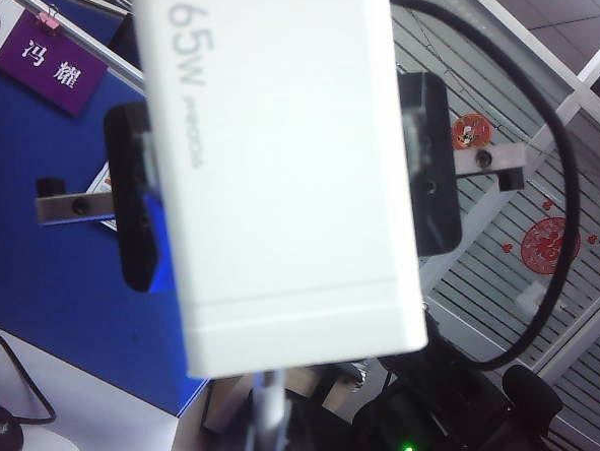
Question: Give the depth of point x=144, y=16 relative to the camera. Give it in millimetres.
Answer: ~76 millimetres.

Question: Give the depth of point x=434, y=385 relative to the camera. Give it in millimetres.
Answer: ~376 millimetres.

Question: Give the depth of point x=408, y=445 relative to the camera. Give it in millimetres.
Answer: ~443 millimetres.

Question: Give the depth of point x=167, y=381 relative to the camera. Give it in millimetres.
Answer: ~770 millimetres.

